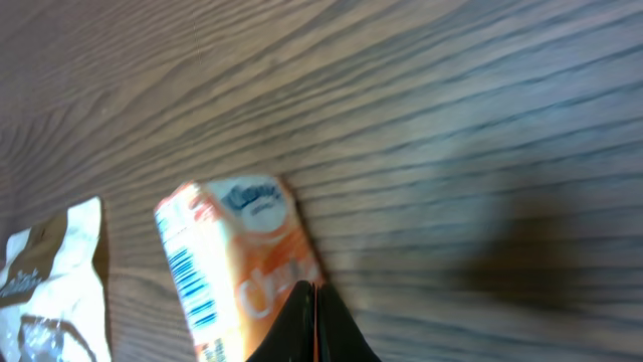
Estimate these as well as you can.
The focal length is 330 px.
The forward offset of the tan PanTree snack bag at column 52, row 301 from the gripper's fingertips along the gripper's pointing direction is 8.1 centimetres.
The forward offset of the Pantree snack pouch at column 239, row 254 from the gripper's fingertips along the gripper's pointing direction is 0.9 centimetres.
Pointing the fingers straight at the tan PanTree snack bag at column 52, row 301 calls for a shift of 16.9 centimetres to the left and 8.4 centimetres down.
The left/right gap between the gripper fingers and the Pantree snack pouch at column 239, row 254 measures 2.4 centimetres to the left.
